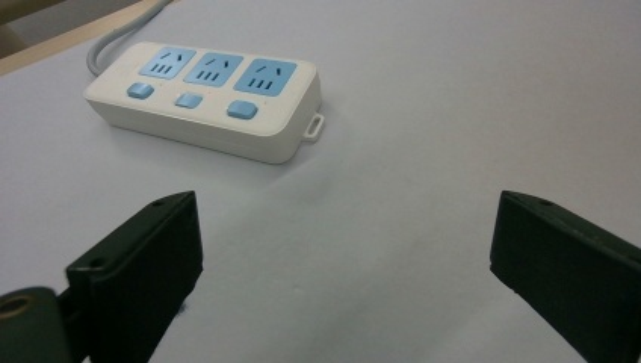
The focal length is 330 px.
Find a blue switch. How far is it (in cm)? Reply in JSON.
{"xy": [241, 109], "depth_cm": 20.1}
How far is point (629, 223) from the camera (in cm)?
16.4
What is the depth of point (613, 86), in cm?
21.7
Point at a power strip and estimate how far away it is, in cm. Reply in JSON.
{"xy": [222, 102], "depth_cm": 21.0}
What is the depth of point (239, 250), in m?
0.183
